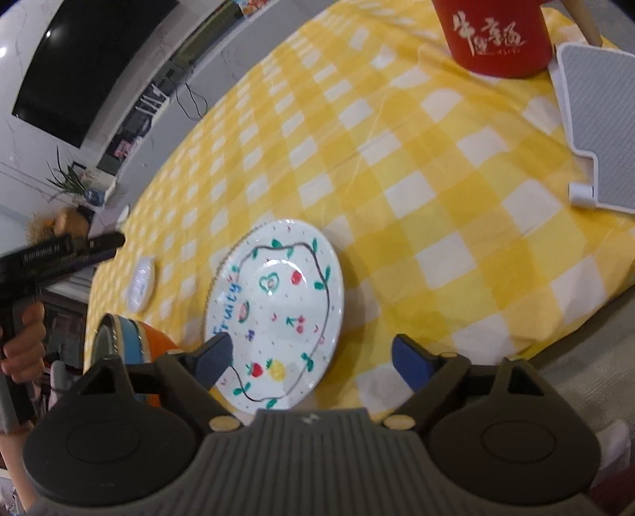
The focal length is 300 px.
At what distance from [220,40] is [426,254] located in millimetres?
1923

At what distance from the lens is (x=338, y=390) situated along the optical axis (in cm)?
18.2

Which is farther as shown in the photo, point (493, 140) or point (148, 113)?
point (148, 113)

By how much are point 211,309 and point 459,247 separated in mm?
221

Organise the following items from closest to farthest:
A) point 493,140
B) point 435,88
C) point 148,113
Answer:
1. point 493,140
2. point 435,88
3. point 148,113

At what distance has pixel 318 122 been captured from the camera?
11.05 inches

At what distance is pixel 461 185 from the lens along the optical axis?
0.555ft

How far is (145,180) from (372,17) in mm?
1978

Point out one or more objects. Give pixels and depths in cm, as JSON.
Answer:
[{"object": "small white dish", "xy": [142, 284], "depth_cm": 43.0}]

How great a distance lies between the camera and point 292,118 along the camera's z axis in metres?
0.31

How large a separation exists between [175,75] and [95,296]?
152.9cm

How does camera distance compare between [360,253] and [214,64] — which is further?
[214,64]

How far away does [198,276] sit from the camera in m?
0.33

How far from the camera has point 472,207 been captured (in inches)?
6.36

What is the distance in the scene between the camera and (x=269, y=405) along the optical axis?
0.633 ft

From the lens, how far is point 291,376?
0.643 ft

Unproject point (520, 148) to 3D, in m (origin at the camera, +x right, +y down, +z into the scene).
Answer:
(0.133, -0.076, 0.146)

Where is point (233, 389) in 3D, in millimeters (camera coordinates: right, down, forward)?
(-66, 101, 223)
